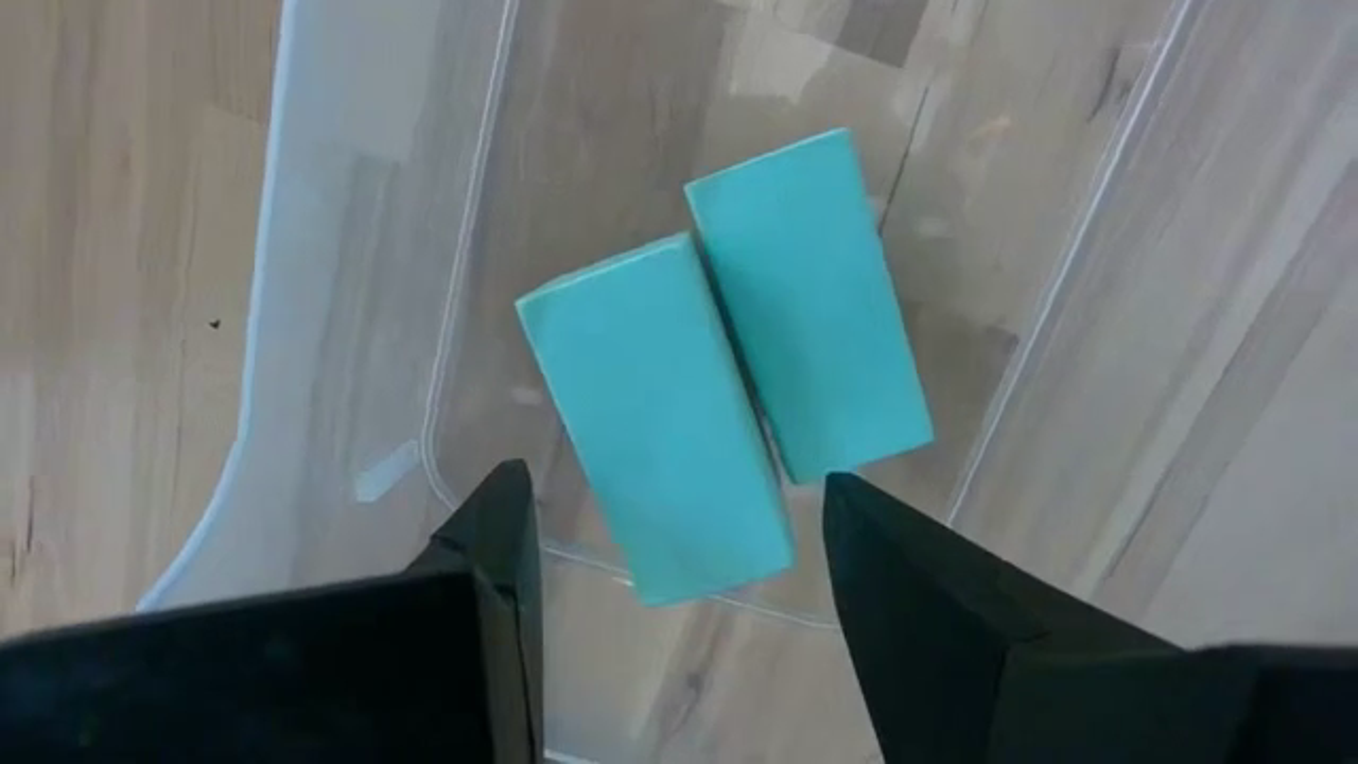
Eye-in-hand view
**What's the biggest dimension of the teal bar @ (620, 319) in metres?**
0.059 m or so.

**Would you mind estimating how wide the teal bar @ (620, 319) is in metres?**
It's about 0.029 m across.

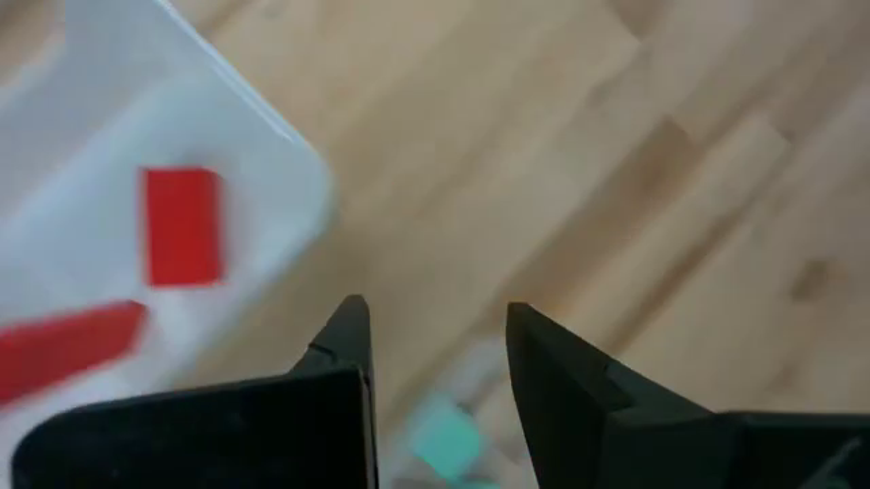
**What's the biggest dimension of the red block @ (182, 189) in metres?**
0.058 m or so.

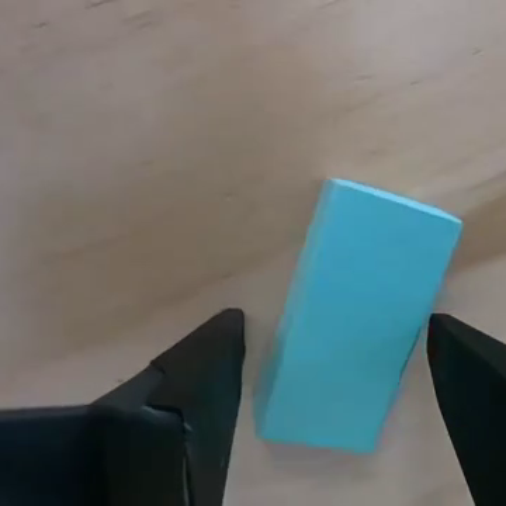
**What's the biggest dimension of the blue block in metres?**
0.055 m or so.

